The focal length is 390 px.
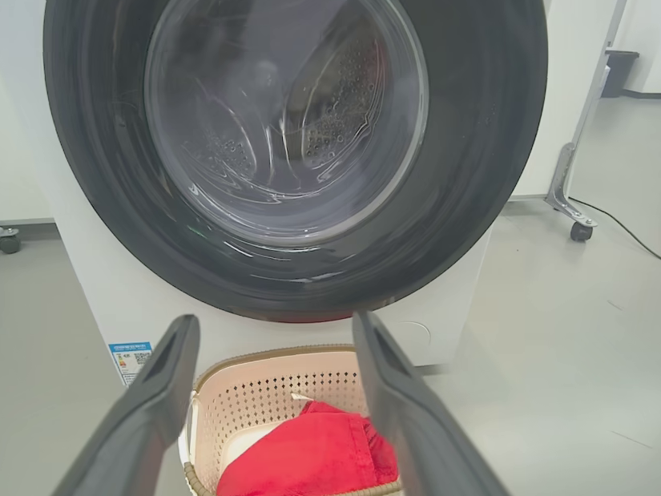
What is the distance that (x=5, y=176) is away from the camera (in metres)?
0.884

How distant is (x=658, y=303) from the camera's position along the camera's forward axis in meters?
0.922

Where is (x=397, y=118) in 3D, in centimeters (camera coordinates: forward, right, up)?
(44.8, 7.2, 14.1)

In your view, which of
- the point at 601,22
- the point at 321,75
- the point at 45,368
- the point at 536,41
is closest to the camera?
the point at 536,41

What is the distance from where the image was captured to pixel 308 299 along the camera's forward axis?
47.2 cm

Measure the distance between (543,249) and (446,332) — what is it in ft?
1.960

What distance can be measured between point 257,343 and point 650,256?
104.9 centimetres

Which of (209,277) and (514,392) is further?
(514,392)

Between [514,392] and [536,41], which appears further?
[514,392]

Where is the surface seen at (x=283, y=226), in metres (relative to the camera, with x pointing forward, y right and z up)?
(0.498, -0.060, 0.026)

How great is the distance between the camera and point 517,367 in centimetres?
73.2

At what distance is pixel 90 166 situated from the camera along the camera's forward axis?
1.230 feet

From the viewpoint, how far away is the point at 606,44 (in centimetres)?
102.1

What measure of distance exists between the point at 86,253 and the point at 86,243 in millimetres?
14

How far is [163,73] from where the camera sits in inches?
15.36

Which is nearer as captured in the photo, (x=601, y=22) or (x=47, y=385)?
(x=47, y=385)

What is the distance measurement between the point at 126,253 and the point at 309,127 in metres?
0.277

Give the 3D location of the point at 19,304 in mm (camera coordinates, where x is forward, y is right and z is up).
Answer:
(780, -698, -129)

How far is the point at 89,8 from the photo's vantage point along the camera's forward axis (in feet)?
1.046

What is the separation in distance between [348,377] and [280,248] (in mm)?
227

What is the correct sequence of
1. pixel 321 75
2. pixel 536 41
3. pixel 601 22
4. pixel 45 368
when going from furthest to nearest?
pixel 601 22 > pixel 45 368 > pixel 321 75 > pixel 536 41

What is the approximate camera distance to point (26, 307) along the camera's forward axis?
0.773m

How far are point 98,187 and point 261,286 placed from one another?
0.709 feet
